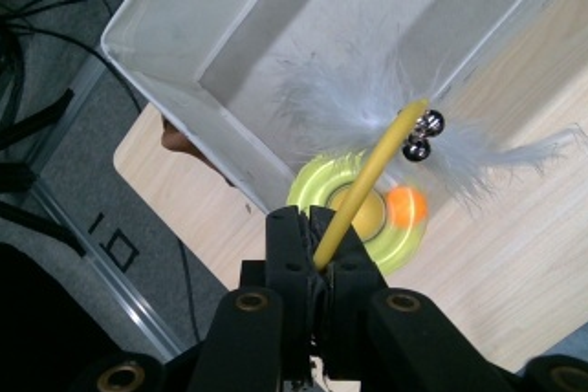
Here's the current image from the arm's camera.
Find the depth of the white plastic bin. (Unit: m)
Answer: 0.550 m
